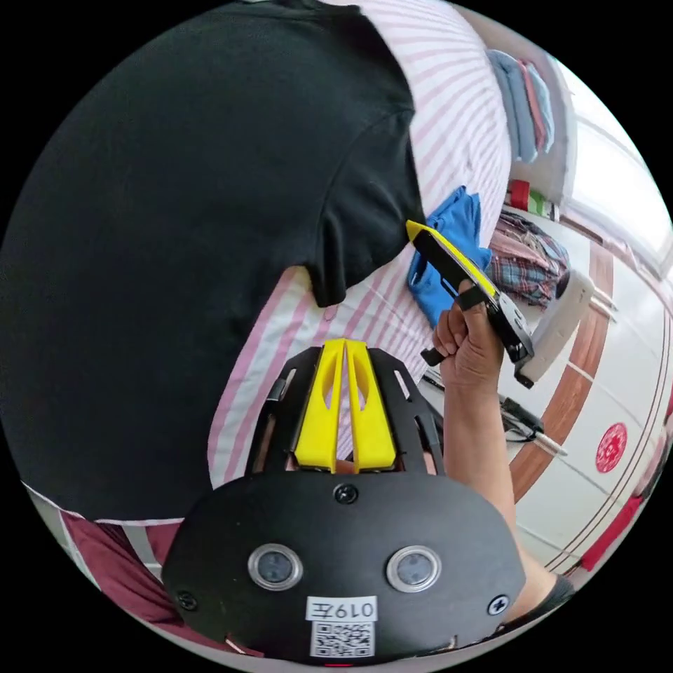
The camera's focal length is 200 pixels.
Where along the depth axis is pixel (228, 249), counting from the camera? 11.3 cm
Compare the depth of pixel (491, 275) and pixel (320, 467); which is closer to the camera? pixel (320, 467)
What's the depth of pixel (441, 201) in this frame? 23.8 cm
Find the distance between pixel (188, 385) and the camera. 13.4 cm
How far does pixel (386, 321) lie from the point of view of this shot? 28.7 cm
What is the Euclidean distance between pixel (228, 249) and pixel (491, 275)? 123.3 cm
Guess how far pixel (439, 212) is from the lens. 23.9 cm
